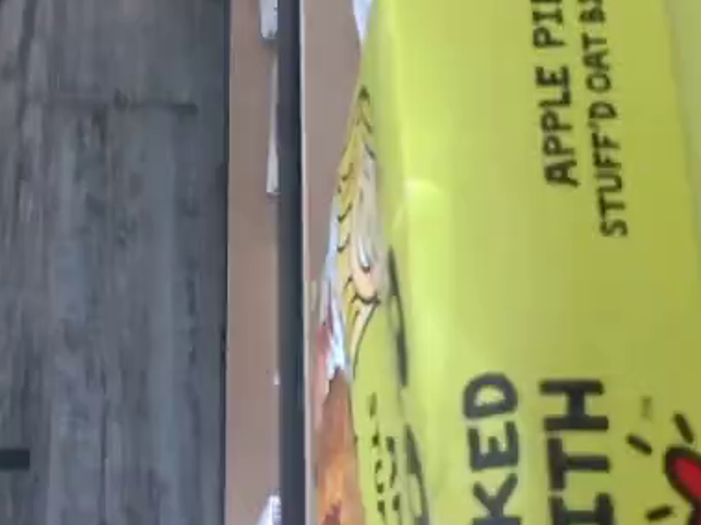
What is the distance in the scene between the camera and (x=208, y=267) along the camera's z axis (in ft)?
3.458

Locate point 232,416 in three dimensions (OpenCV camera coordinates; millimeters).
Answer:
(-100, 131, 935)

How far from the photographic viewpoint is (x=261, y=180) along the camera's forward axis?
1011 mm

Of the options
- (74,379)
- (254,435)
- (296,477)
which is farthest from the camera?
(74,379)

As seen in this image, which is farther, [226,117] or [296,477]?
[226,117]

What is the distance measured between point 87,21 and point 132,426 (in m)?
0.418

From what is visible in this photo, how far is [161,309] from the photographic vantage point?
3.388 feet

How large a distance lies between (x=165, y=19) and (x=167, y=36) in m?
0.019

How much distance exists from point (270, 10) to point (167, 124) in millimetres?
167

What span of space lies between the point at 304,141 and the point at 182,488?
2.366 feet

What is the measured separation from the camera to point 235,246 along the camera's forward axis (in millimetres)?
988

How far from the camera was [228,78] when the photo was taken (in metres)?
1.123

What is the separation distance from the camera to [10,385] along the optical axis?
3.240ft

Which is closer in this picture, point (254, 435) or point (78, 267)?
point (254, 435)

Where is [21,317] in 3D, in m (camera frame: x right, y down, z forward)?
(-0.303, 0.050, 1.010)

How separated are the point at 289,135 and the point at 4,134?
2.640 ft

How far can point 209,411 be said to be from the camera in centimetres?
100.7

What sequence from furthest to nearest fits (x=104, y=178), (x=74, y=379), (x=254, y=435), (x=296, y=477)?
(x=104, y=178), (x=74, y=379), (x=254, y=435), (x=296, y=477)

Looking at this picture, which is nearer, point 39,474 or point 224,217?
point 39,474

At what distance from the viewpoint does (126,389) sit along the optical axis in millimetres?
1002

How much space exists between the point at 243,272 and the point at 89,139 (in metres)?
0.229

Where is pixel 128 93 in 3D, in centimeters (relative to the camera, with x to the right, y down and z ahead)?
(-22.1, -16.8, 110.3)

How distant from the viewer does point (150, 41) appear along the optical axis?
1.126 m
